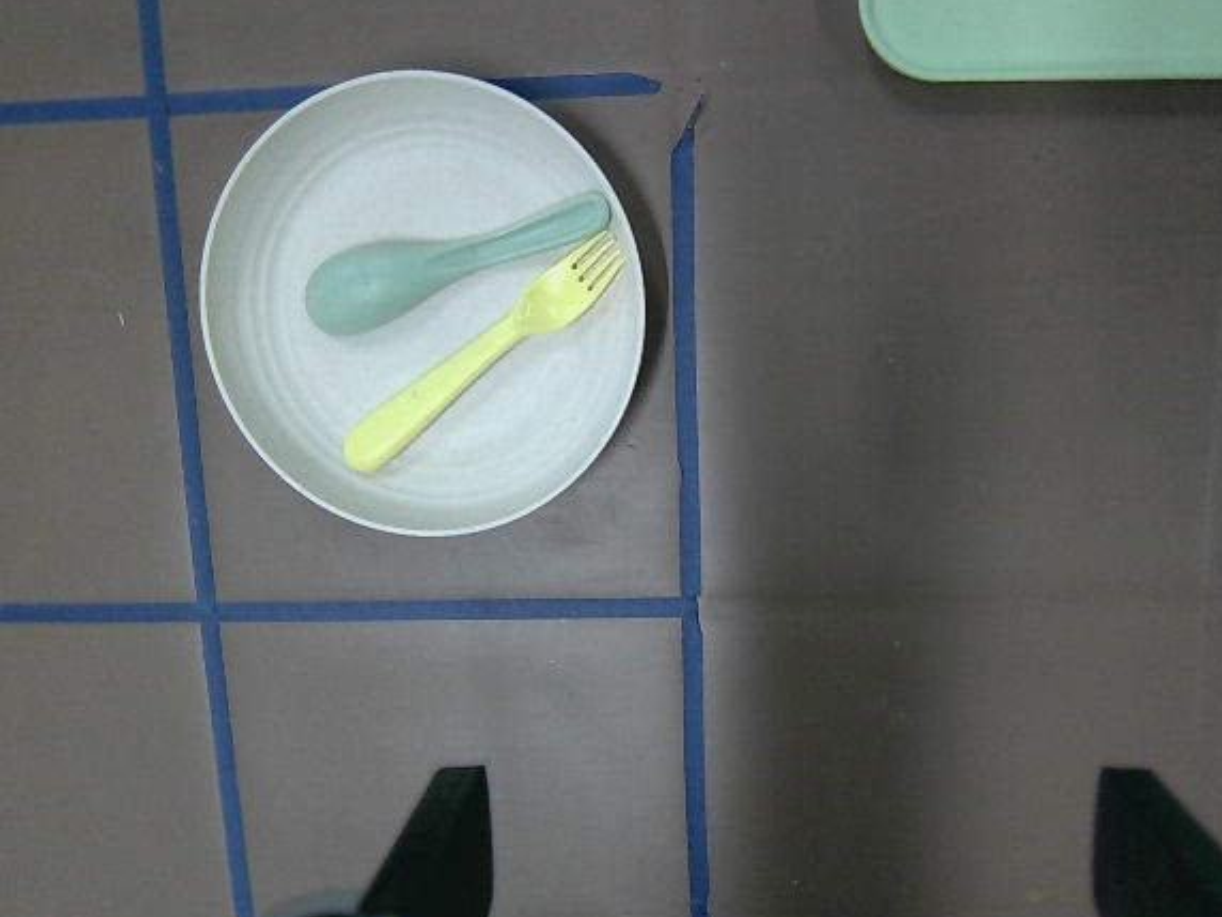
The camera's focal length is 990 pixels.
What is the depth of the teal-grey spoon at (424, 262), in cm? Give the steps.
True size ≈ 14.5 cm
Edges: (309, 309), (598, 193)
Size in the image = sqrt((598 - 309)^2 + (309 - 193)^2) = 311 px
Distance = focal length * true size / size in the image = 990 * 14.5 / 311 = 46.2 cm
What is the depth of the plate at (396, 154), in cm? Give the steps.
True size ≈ 20.9 cm
Edges: (423, 71), (423, 535)
Size in the image = 535 - 71 = 464 px
Distance = focal length * true size / size in the image = 990 * 20.9 / 464 = 44.6 cm
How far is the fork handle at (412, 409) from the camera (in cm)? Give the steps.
True size ≈ 10.2 cm
Edges: (349, 463), (513, 326)
Size in the image = sqrt((513 - 349)^2 + (463 - 326)^2) = 214 px
Distance = focal length * true size / size in the image = 990 * 10.2 / 214 = 47.2 cm
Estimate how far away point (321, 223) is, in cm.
45.9
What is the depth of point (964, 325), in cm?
45.1
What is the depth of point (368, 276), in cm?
45.6
